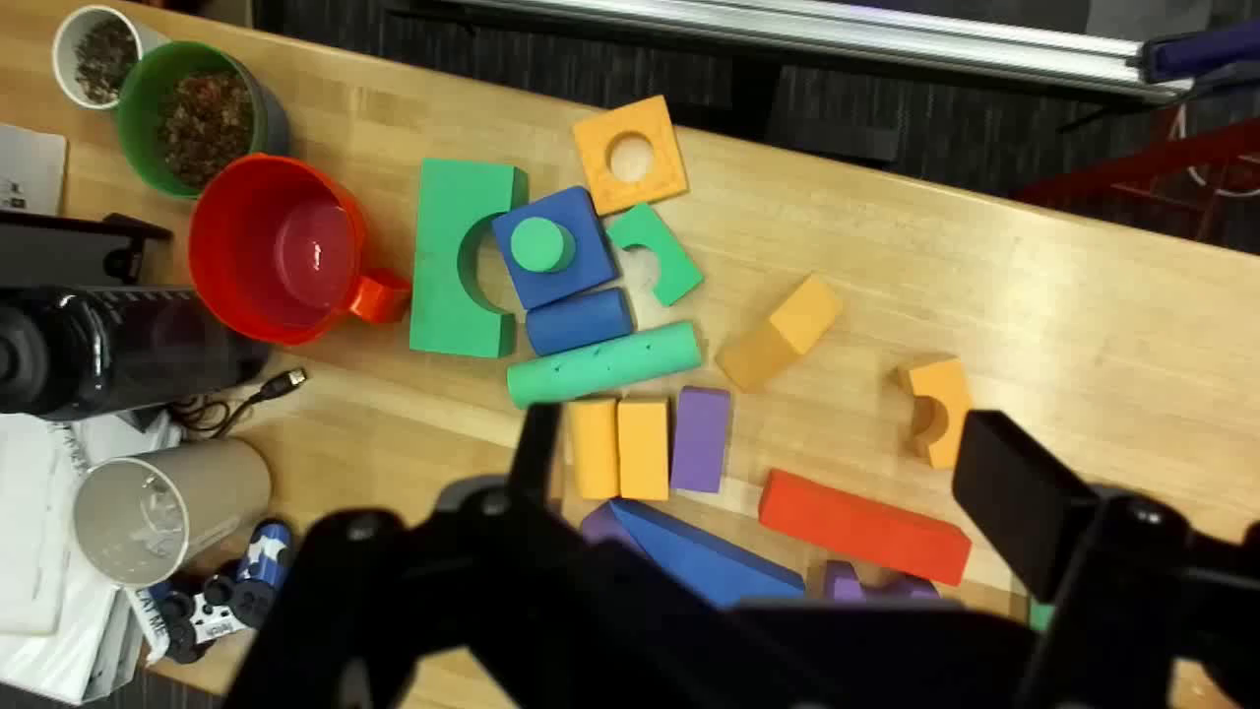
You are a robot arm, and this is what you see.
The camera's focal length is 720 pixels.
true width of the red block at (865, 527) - 37 mm
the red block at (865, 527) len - 123 mm
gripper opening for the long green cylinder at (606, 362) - 30 mm
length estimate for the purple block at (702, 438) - 64 mm
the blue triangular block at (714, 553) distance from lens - 446 mm
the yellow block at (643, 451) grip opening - 32 mm
